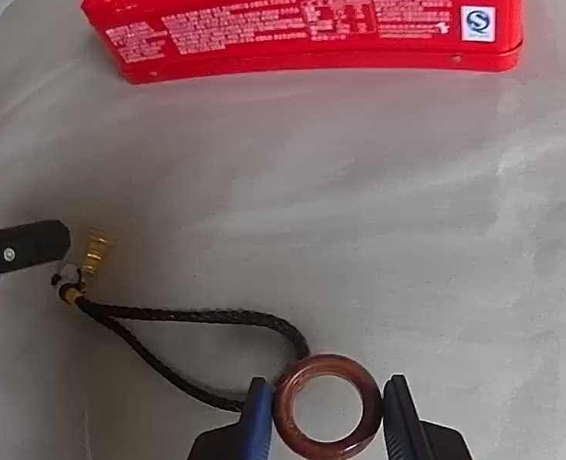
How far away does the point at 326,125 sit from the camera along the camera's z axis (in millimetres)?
221

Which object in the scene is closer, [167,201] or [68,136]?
[167,201]

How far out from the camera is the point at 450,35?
203 mm

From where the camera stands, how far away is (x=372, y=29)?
21.4cm

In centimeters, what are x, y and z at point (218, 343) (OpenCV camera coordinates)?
(-2.5, 4.3, 17.8)

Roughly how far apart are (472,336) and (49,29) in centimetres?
48.7

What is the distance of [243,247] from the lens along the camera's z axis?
0.198 meters

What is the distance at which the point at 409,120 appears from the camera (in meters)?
0.209

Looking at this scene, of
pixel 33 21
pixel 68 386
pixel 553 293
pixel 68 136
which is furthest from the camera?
pixel 33 21

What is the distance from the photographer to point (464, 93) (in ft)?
0.682

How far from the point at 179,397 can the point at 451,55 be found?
19.8 centimetres

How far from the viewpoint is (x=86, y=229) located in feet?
0.775

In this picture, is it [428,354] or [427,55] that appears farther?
[427,55]

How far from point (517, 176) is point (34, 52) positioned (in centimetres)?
44.5

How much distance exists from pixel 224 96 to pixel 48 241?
123mm

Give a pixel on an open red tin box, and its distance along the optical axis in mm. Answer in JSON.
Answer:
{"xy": [327, 22], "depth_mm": 219}

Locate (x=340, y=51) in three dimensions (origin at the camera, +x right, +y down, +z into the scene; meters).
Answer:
(0.028, -0.093, 0.233)

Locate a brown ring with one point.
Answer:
[327, 418]

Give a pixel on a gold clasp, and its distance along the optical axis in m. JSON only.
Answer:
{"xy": [93, 254], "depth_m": 0.221}

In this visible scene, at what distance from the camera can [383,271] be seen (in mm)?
173

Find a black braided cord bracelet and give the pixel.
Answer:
(204, 333)
